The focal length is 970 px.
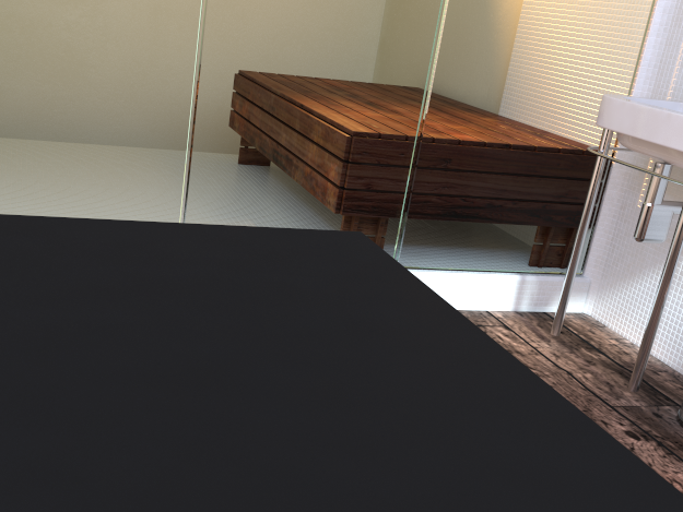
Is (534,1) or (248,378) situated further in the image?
(534,1)

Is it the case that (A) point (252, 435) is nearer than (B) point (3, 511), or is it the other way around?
(B) point (3, 511)

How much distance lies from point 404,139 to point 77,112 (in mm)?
959

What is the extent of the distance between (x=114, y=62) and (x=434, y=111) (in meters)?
0.95

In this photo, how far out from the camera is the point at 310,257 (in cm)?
62

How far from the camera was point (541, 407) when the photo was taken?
0.43 m

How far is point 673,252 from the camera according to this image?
2.42 m

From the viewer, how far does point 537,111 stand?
304cm

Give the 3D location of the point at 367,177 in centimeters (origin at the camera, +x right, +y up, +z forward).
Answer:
(8, 24, 294)

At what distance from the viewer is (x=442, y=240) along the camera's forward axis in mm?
3092

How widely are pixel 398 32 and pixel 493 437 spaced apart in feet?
8.34

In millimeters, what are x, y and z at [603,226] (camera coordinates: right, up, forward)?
(866, 96, 3239)

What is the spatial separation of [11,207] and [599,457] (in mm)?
2491

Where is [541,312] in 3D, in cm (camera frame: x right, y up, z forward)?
(67, -19, 326)

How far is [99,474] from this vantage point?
0.32 m

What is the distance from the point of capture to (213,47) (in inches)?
106

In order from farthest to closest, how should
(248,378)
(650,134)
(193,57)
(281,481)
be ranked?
(193,57), (650,134), (248,378), (281,481)

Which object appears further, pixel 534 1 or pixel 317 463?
pixel 534 1

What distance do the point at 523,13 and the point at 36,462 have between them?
2795mm

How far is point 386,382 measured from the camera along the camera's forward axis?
1.42 ft

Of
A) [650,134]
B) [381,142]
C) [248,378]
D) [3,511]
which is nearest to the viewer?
[3,511]

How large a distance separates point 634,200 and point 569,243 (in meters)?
0.25

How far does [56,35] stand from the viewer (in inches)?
100
